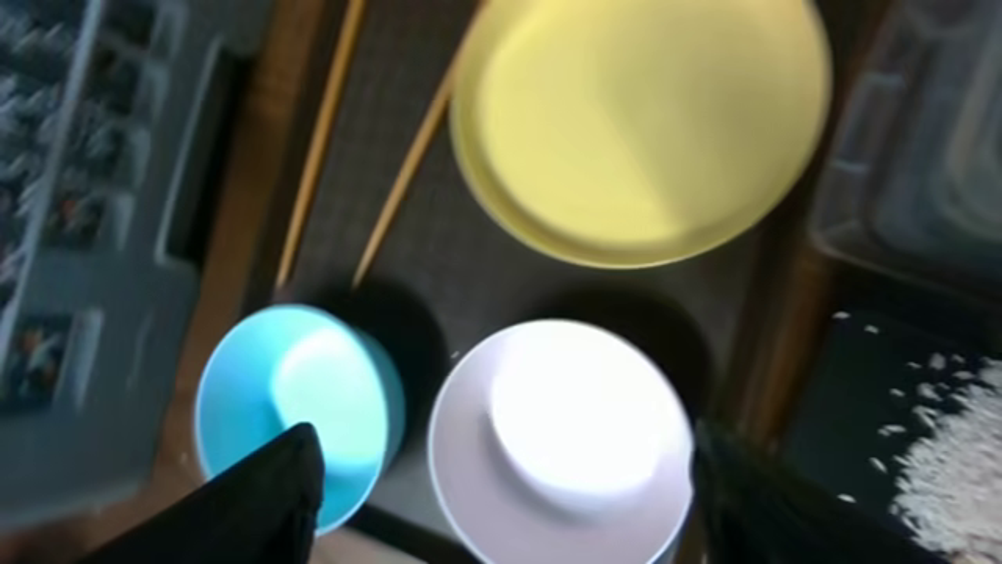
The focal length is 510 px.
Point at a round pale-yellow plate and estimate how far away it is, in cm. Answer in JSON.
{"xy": [642, 104], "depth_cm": 27.3}
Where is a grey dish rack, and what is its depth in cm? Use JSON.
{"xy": [113, 75], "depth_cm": 27.5}
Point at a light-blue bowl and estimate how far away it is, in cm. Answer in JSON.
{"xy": [298, 368], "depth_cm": 31.2}
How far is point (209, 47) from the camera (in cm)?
31.9
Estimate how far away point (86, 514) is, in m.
0.36
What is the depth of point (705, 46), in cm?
26.5
